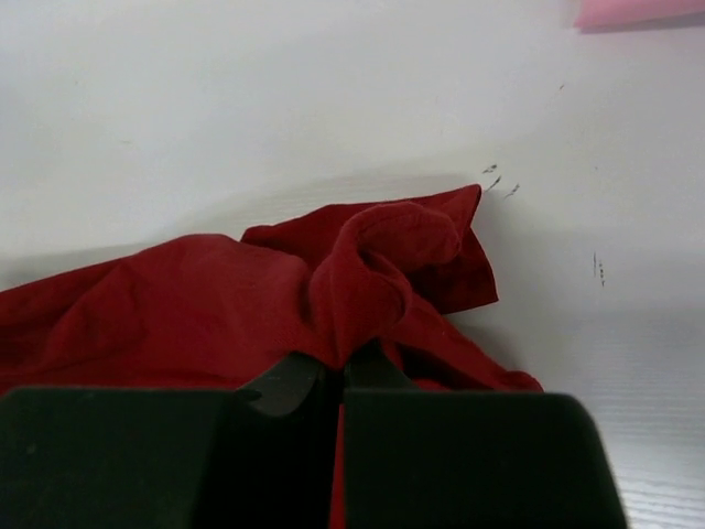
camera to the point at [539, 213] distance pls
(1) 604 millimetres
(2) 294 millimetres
(2)
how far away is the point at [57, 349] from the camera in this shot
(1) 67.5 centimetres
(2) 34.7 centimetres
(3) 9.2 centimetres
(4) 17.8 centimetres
(2)
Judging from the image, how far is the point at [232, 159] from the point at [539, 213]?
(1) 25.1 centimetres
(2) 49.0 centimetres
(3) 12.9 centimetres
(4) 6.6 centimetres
(1)
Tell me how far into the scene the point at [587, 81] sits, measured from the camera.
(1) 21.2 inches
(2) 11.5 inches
(2)
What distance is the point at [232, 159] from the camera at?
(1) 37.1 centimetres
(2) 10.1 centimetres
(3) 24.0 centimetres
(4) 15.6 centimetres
(1)
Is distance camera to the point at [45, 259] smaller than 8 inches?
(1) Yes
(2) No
(2)
